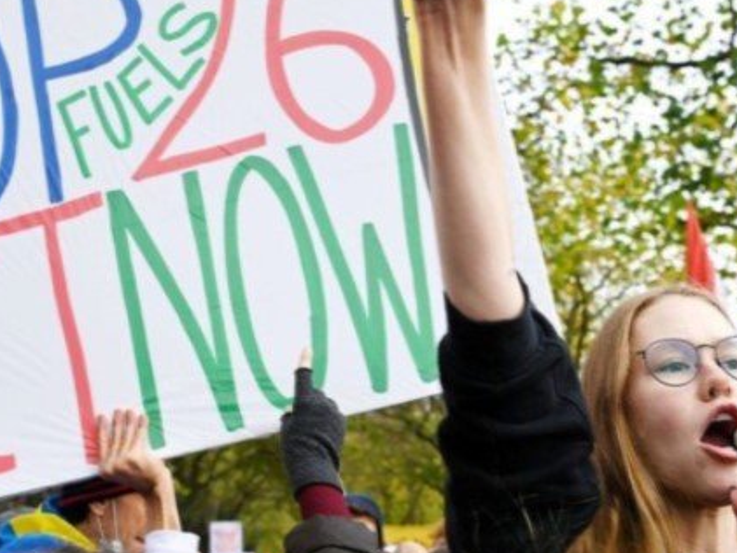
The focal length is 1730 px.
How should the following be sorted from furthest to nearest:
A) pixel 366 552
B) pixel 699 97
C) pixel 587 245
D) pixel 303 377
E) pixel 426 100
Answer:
pixel 587 245 → pixel 699 97 → pixel 303 377 → pixel 366 552 → pixel 426 100

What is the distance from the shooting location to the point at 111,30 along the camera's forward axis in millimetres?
3824

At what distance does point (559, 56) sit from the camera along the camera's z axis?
51.7 ft

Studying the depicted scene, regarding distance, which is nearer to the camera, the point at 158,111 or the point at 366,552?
the point at 366,552

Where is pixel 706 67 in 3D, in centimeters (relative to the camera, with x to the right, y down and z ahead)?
(283, -175, 1449)

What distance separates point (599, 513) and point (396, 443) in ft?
130

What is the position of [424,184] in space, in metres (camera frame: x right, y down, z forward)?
(0.12, -0.20, 3.68)

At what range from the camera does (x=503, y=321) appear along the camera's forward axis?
6.39 ft

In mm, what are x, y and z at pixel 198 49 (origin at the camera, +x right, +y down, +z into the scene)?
(-373, -498, 3805)

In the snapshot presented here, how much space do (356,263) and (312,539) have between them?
49.8 inches

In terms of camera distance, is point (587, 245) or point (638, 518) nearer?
point (638, 518)

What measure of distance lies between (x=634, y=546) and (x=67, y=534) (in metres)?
1.65

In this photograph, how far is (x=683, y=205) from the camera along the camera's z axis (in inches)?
592

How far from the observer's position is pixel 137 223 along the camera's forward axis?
3703mm

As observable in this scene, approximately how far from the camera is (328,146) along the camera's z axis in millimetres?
3712

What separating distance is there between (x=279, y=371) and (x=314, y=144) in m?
0.51

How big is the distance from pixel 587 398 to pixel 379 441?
1470 inches

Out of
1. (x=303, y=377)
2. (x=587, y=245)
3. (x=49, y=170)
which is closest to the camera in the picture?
(x=303, y=377)

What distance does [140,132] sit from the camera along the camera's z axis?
3.76 meters

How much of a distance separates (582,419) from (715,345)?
1.16 ft

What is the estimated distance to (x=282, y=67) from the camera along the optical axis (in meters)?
3.78

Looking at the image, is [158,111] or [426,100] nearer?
[426,100]

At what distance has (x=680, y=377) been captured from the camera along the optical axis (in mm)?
2274
